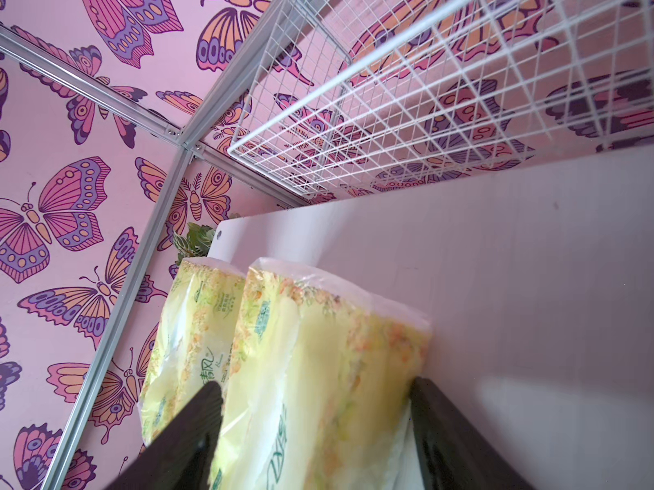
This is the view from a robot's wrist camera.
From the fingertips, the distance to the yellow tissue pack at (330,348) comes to 1.9 centimeters.
